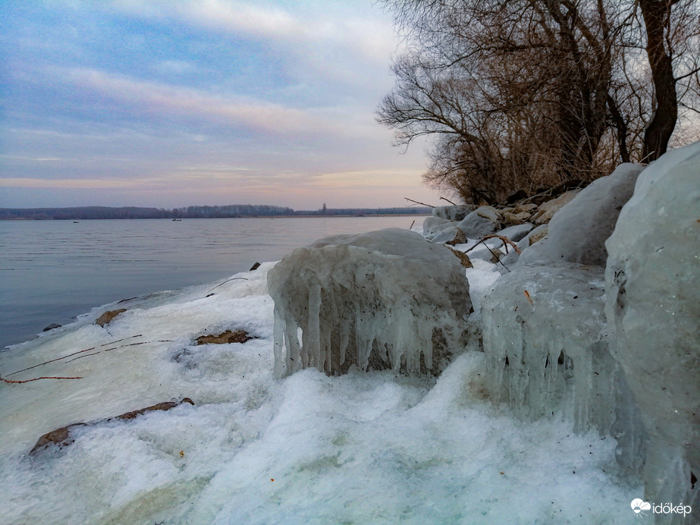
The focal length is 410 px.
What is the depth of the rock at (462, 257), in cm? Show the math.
Edge pixels: (448, 247), (467, 268)
Physical size ≈ 33.5 cm
Size in pixels = sqrt((467 - 448)^2 + (268 - 247)^2) = 28 px
Distance = focal length * physical size / size in pixels = 410 * 33.5 / 28 = 490.5 cm
